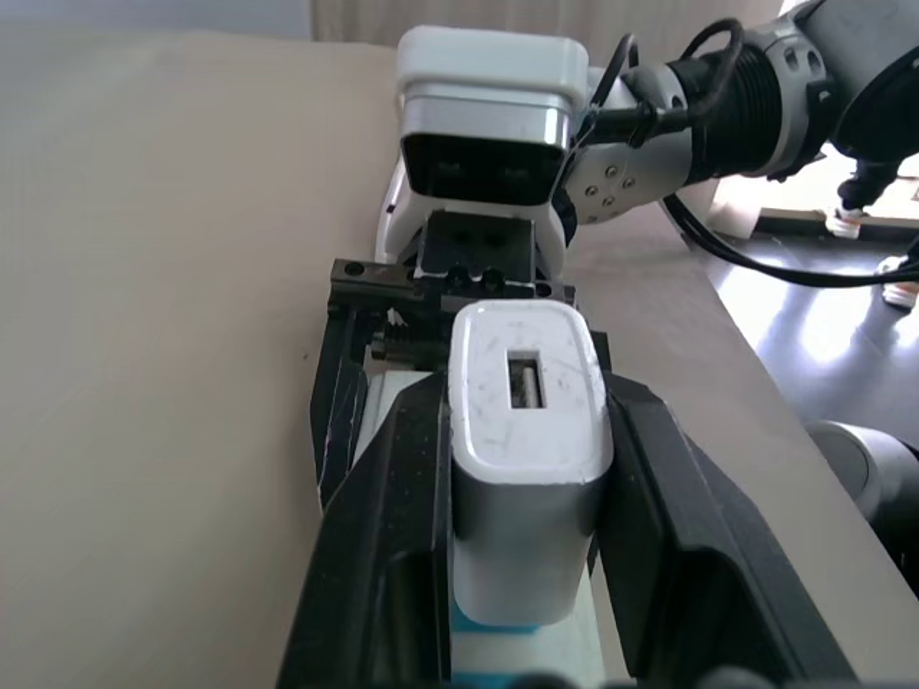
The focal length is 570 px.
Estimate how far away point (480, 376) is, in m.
0.084
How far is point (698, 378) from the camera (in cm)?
24.5
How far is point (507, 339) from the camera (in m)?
0.090
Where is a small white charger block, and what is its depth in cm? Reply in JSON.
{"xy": [523, 474], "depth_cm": 7.3}
